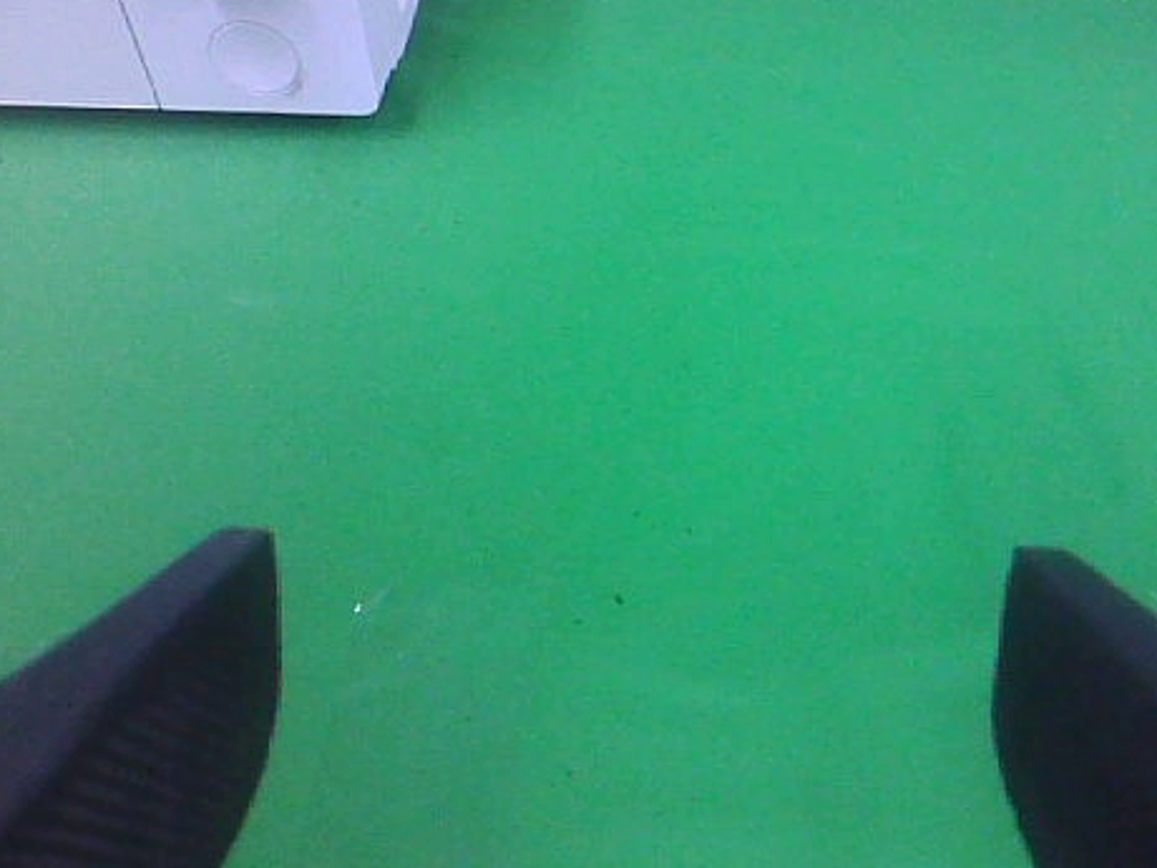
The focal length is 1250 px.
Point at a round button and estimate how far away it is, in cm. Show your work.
Location: (252, 54)
Edge pixels: (212, 57), (298, 57)
Apparent span = 298 - 212 = 86 px
Real span ≈ 3.4 cm
Depth = focal length · real span / apparent span = 1250 · 3.4 / 86 = 49.4 cm
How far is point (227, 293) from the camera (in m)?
0.486
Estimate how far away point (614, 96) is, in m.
0.560
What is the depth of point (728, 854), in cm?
35.2
